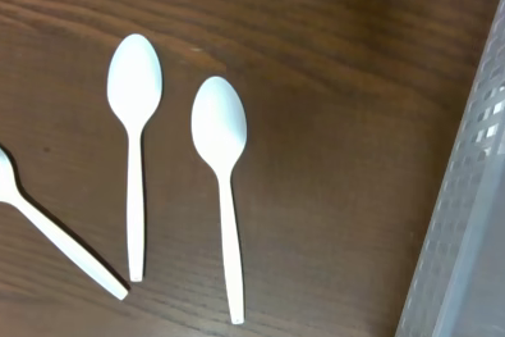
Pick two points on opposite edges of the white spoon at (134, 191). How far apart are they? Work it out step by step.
True span ≈ 16.8 cm
Edges: (134, 35), (134, 281)
Span in pixels = 281 - 35 = 246 px
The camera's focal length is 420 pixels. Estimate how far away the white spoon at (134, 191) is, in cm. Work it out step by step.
Distance from the camera = focal length * true span / span in pixels = 420 * 16.8 / 246 = 28.7 cm
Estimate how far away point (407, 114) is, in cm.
28.3
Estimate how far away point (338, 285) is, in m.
0.29
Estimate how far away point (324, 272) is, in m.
0.29
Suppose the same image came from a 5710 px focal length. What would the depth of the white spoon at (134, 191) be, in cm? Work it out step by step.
Distance from the camera = focal length * true span / span in pixels = 5710 * 16.8 / 246 = 390.0 cm
